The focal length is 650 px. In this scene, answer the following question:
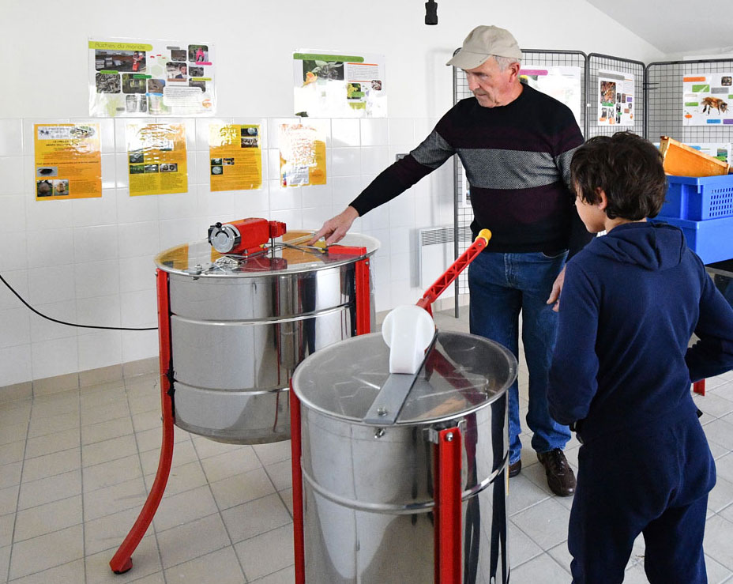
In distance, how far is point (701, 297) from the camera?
1.21 metres

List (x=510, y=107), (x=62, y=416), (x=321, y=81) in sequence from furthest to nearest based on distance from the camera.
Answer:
(x=321, y=81)
(x=62, y=416)
(x=510, y=107)

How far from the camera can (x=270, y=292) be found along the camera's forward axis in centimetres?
166

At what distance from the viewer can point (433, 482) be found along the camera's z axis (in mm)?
1037

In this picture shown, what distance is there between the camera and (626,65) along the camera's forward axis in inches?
189

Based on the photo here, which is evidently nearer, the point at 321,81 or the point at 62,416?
the point at 62,416

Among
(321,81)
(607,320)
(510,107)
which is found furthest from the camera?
(321,81)

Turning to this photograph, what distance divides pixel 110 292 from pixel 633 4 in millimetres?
3914

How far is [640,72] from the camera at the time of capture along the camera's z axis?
16.2 feet

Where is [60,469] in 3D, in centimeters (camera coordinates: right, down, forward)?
(-113, 66, 238)

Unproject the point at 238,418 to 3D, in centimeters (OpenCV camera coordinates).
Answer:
(-34, 34, 173)

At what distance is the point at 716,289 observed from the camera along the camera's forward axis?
3.98 ft

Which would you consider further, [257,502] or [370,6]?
[370,6]

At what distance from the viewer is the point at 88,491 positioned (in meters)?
2.23

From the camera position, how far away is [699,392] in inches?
114

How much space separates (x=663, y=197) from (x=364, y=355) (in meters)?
0.64

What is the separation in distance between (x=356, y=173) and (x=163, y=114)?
115 cm

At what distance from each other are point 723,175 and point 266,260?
1.69 metres

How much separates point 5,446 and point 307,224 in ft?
6.07

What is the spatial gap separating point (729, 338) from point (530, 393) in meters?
0.96

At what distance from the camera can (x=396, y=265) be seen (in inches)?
160

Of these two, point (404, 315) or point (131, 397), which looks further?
point (131, 397)

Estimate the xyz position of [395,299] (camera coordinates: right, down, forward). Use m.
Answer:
(0.18, 0.05, 4.10)
